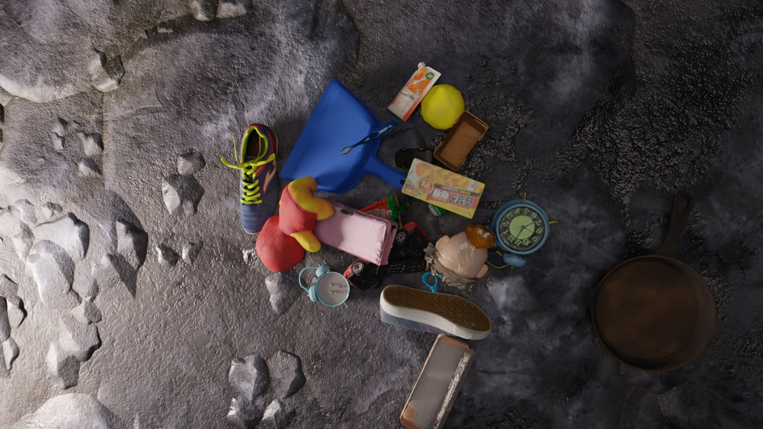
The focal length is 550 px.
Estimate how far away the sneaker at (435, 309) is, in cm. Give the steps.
Opposite edges: (379, 303), (491, 322)
Physical size across the view ≈ 23.4 cm
Size in the image = √((491 − 379)² + (322 − 303)²) = 114 px
Distance from the camera = focal length × physical size / size in the image = 550 × 23.4 / 114 = 112.9 cm
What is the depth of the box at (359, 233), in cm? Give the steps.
Opposite edges: (318, 221), (392, 247)
Physical size across the view ≈ 16.1 cm
Size in the image = √((392 − 318)² + (247 − 221)²) = 78 px
Distance from the camera = focal length × physical size / size in the image = 550 × 16.1 / 78 = 113.5 cm
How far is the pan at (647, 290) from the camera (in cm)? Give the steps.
Opposite edges: (678, 192), (678, 368)
Physical size across the view ≈ 34.8 cm
Size in the image = 368 − 192 = 176 px
Distance from the camera = focal length × physical size / size in the image = 550 × 34.8 / 176 = 108.8 cm
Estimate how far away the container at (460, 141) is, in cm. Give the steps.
Opposite edges: (477, 117), (443, 164)
Physical size across the view ≈ 12.0 cm
Size in the image = √((477 − 443)² + (164 − 117)²) = 58 px
Distance from the camera = focal length × physical size / size in the image = 550 × 12.0 / 58 = 113.8 cm
